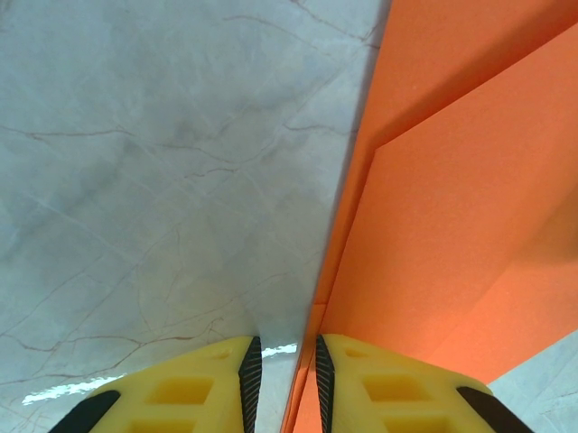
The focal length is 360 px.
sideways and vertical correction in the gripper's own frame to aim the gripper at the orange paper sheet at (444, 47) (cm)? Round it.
The gripper should go 3 cm to the right and 7 cm up.

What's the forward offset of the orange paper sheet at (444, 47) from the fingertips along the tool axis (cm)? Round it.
About 1 cm, forward only.

